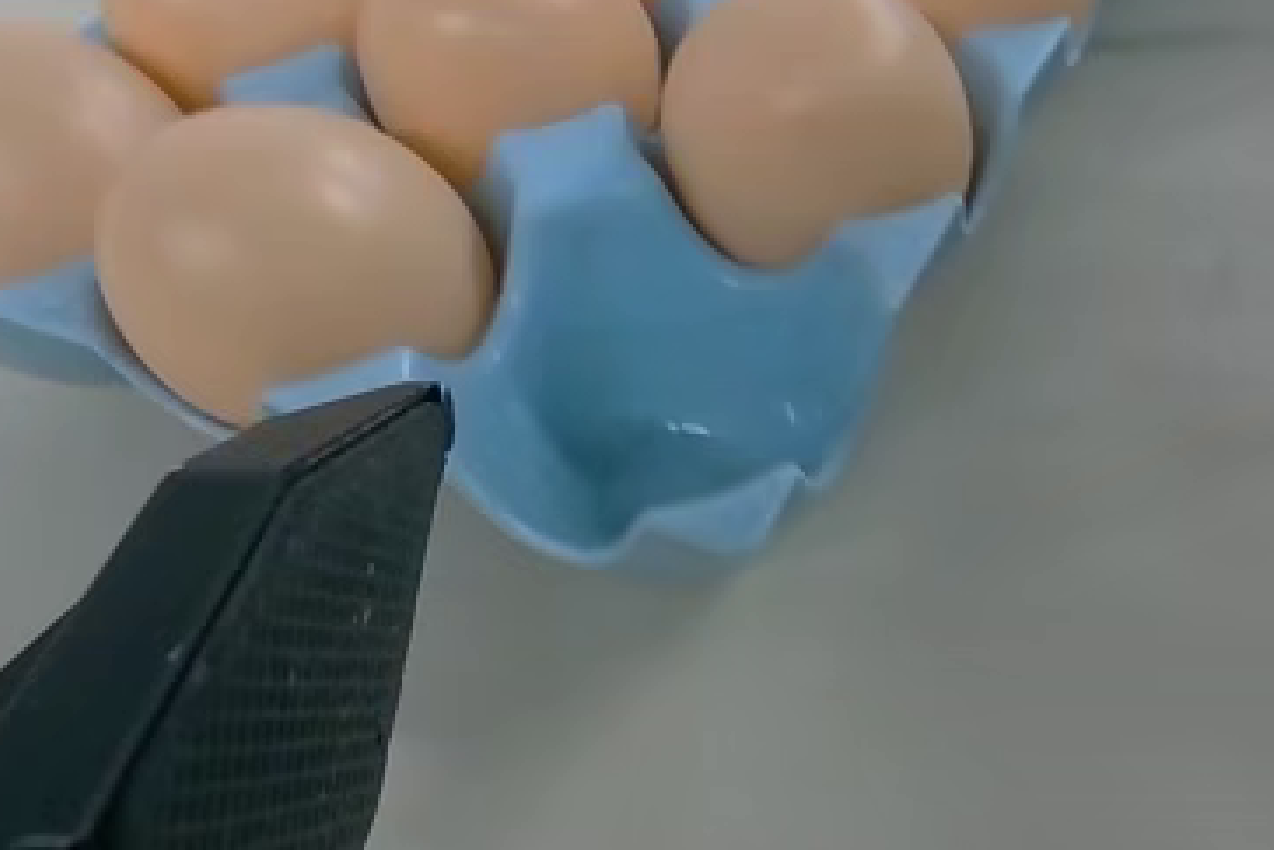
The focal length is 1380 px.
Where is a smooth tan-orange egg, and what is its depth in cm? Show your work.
Location: (281, 243)
Edge pixels: (110, 303), (457, 194)
Apparent span = √((457 - 110)² + (303 - 194)²) = 364 px
Physical span ≈ 3.9 cm
Distance from the camera = focal length × physical span / apparent span = 1380 × 3.9 / 364 = 14.8 cm
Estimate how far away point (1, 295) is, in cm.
15.5
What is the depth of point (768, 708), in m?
0.15
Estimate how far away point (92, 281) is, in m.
0.15
